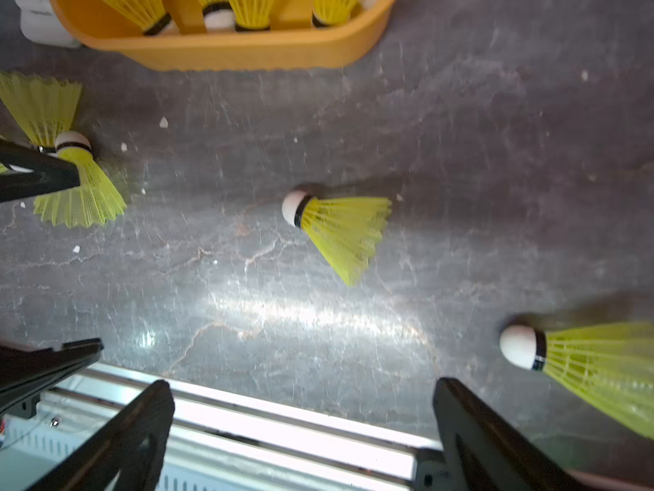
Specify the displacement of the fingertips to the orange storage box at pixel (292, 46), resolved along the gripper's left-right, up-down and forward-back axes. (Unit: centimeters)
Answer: left 0.8 centimeters, then up 11.2 centimeters, then forward 14.2 centimeters
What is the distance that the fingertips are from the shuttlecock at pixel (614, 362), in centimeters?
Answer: around 20.0 centimeters
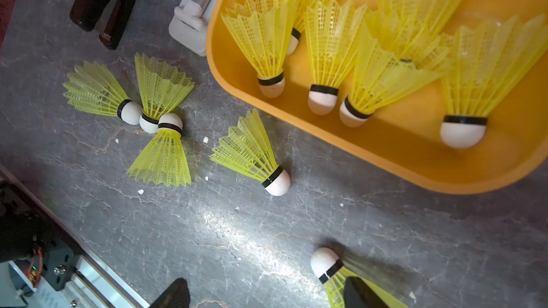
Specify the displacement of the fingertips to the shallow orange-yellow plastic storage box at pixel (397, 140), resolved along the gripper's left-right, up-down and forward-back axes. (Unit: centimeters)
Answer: right 12.1 centimeters, then up 2.7 centimeters, then forward 12.3 centimeters
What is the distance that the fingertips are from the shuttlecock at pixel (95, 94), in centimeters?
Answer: around 29.3 centimeters
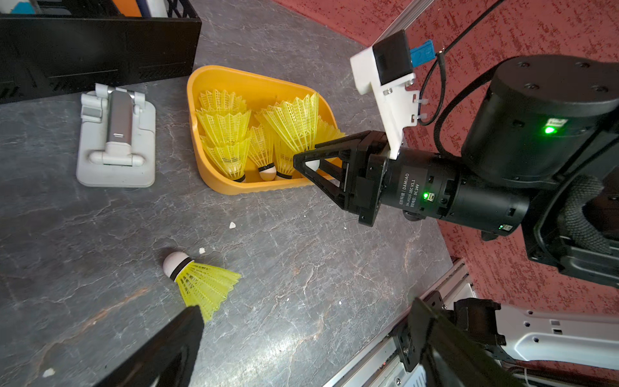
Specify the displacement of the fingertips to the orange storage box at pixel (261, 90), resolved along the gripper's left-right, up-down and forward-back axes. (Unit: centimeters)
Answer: left 7.2 centimeters, then up 6.6 centimeters, then forward 31.8 centimeters
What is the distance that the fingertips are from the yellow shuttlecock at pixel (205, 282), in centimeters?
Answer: around 17.4 centimeters
